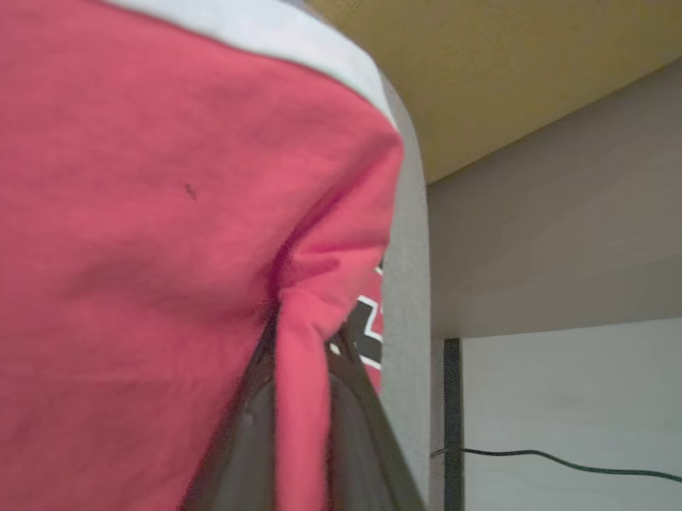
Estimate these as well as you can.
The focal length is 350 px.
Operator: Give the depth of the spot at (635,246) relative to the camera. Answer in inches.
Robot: 14.8
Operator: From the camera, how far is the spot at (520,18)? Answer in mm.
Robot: 340
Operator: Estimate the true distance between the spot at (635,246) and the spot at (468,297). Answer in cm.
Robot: 18.3
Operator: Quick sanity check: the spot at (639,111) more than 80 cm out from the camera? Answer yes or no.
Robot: no
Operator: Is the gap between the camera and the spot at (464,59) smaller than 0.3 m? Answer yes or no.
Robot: no
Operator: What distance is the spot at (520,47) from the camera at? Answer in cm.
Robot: 36.4
